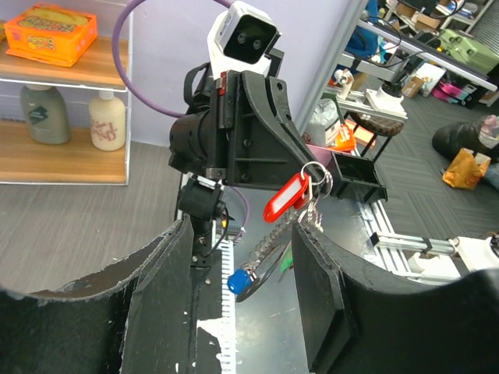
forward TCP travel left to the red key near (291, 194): 58 millimetres
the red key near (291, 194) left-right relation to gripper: right
